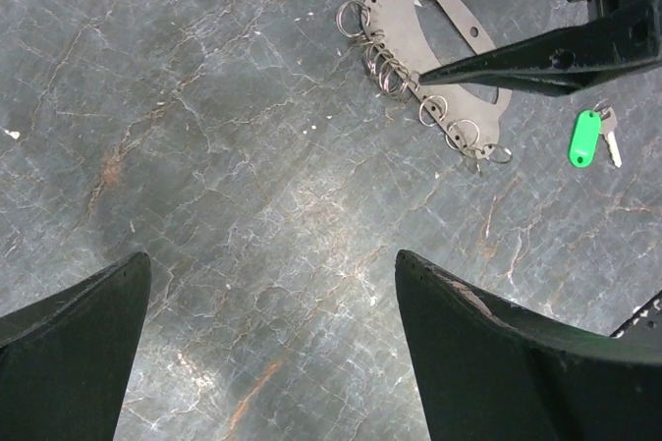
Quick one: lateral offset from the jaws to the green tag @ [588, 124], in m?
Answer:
right by 0.266 m
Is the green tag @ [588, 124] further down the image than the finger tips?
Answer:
no
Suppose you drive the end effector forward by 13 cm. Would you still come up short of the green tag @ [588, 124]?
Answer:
yes
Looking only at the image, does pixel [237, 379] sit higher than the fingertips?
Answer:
no
